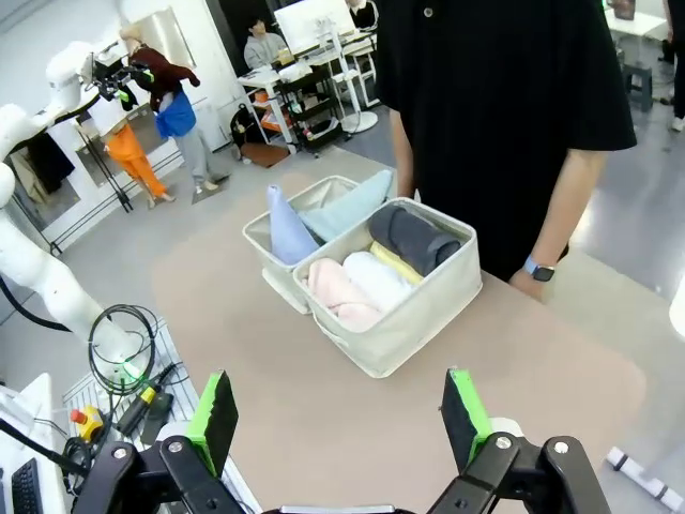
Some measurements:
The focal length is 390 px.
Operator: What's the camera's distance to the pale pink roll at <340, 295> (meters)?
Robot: ~0.693 meters
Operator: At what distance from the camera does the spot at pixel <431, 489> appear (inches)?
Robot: ~19.3 inches
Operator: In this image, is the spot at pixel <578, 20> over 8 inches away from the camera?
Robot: yes
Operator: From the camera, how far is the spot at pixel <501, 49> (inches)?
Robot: ~19.2 inches
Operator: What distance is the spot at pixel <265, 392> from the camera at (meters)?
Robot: ~0.692 meters
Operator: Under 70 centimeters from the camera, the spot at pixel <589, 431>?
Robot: yes
